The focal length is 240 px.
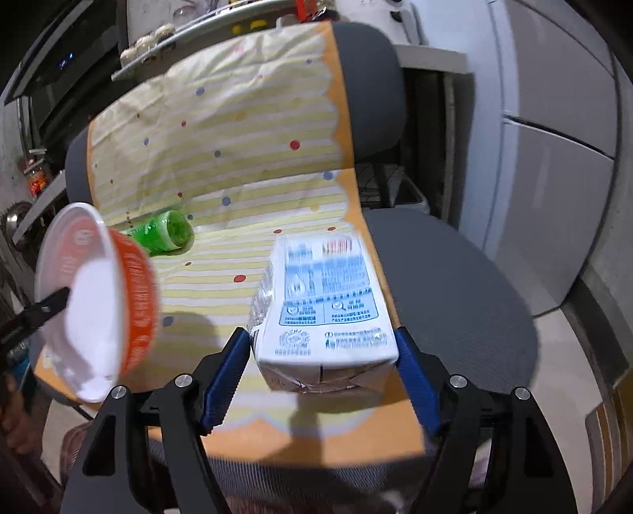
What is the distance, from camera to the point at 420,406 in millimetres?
71

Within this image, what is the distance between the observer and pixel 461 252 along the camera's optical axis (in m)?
0.240

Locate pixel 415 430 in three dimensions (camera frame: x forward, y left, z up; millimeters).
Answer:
(120, -61, -101)

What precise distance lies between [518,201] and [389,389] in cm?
44.8

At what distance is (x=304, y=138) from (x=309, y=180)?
0.068 m

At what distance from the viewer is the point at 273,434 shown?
0.438 ft

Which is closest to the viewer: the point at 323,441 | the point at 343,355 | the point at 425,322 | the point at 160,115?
the point at 343,355

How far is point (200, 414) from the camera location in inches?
2.32

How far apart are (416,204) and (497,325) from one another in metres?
0.461

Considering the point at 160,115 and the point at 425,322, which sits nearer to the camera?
the point at 425,322

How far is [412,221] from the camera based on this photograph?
0.311 m

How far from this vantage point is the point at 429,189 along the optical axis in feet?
1.995

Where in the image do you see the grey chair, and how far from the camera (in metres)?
(447,277), 0.217 metres

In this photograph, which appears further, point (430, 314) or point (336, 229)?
point (336, 229)

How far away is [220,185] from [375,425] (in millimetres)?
388

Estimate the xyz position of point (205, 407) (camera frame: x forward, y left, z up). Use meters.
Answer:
(0.061, 0.036, -0.043)

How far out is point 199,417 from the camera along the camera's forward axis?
5.8cm

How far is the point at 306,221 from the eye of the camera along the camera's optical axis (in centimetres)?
36.8
